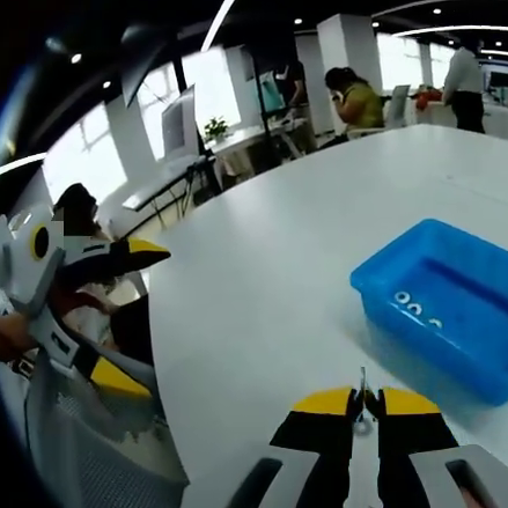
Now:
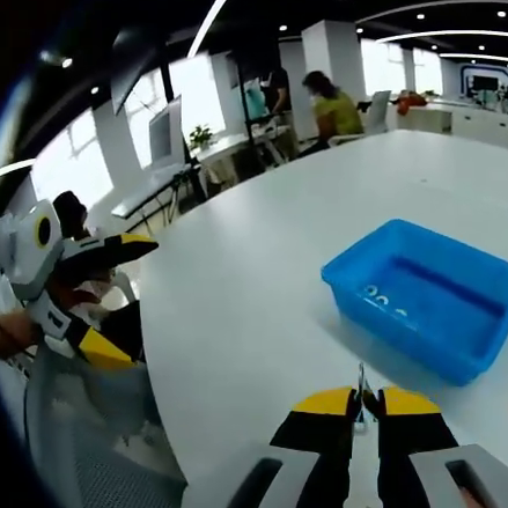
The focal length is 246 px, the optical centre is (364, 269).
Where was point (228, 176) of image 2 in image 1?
[244, 168]
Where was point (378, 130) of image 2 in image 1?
[397, 124]
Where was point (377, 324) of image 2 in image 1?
[412, 337]
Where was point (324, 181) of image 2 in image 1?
[346, 175]
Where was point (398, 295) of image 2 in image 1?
[432, 303]
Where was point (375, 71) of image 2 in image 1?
[392, 65]
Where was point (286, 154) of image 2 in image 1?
[303, 147]
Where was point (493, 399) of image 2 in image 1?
out of view
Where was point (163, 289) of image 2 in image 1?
[174, 287]
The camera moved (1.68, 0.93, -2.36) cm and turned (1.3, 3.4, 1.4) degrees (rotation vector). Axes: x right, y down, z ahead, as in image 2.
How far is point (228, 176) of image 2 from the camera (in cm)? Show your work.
In image 1: (244, 168)
Lens distortion: too large to triangulate
Depth ≈ 250.9 cm
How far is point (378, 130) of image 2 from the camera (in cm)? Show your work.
In image 1: (397, 124)
Lens distortion: too large to triangulate
Depth ≈ 171.9 cm
